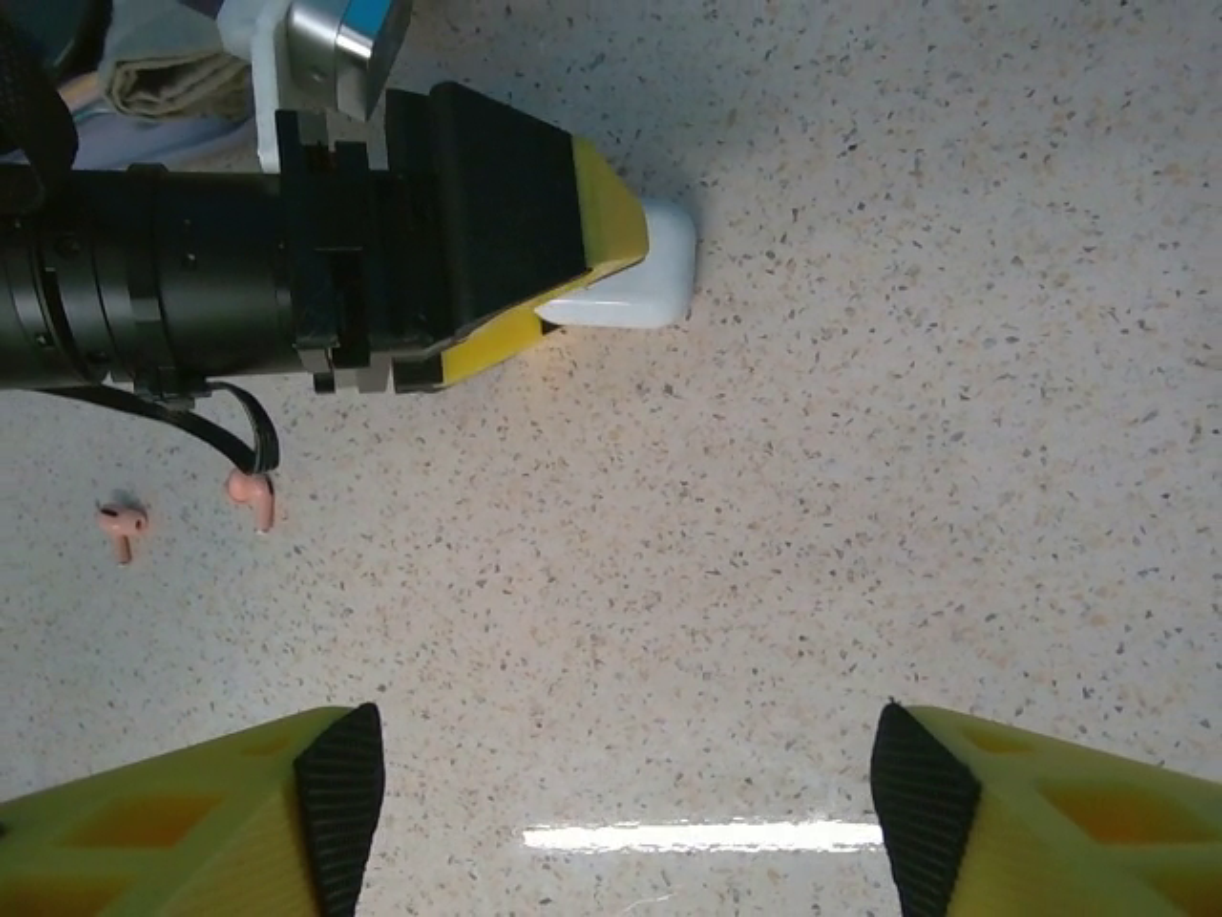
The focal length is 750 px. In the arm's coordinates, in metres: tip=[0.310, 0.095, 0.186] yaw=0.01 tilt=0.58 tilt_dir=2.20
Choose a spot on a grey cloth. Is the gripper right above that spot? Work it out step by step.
Grey cloth: pixel (167, 67)
Spot straight below the gripper: (804, 566)
Offset right in the picture ~ -0.232 m
Offset up in the picture ~ 0.192 m
Picture right, in the arm's axes = (cos(yaw), sin(yaw)) = (cos(0.01), sin(0.01)) = (1.000, 0.010)
Picture up, in the arm's axes = (-sin(yaw), cos(yaw)) = (-0.010, 1.000)
Move = offset right * picture right + offset up * picture up = -0.232 * (1.000, 0.010) + 0.192 * (-0.010, 1.000) = (-0.234, 0.190) m
Target = tip + move = (0.310, 0.095) + (-0.234, 0.190) = (0.076, 0.285) m
Length of the move = sqrt((-0.234)**2 + 0.190**2) = 0.301 m
Lined up (within 0.02 m)? 0.301 >= 0.02, so no
